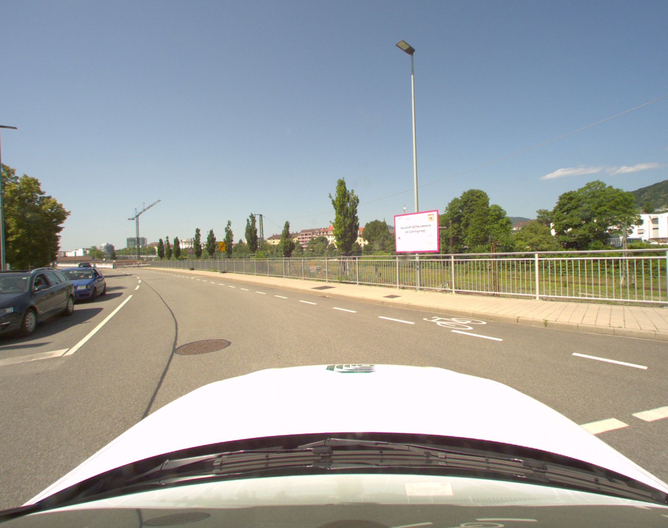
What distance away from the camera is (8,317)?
21.3 ft

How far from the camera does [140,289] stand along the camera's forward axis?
1646 centimetres

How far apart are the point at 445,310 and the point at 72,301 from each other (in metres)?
11.2

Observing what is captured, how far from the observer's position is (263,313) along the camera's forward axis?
8.31 meters

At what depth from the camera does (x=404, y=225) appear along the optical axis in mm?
11590

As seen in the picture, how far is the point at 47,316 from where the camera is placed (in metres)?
7.88

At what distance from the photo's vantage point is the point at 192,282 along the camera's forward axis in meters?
21.0

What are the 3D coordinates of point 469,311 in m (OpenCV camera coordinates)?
(3.31, 1.12, 7.17)

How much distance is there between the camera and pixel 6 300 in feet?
21.8

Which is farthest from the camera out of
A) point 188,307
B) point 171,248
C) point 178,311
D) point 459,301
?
point 171,248

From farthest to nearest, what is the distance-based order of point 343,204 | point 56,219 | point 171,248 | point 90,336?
point 171,248
point 56,219
point 343,204
point 90,336

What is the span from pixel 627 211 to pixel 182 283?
8527cm

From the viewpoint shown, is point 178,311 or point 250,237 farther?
point 250,237

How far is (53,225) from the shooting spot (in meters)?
30.0

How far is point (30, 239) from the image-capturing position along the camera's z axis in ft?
94.2

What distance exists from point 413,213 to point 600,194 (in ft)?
255

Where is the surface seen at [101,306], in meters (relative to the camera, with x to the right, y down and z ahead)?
(-8.11, 1.46, 10.82)

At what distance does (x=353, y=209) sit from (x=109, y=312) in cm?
1112

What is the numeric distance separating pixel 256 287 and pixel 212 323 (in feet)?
28.6

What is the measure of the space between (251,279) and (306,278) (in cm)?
422

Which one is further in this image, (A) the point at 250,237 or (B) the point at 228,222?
(B) the point at 228,222

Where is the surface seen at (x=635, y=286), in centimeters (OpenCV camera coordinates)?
(689, 51, 651)

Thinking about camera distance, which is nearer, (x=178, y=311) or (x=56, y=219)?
(x=178, y=311)
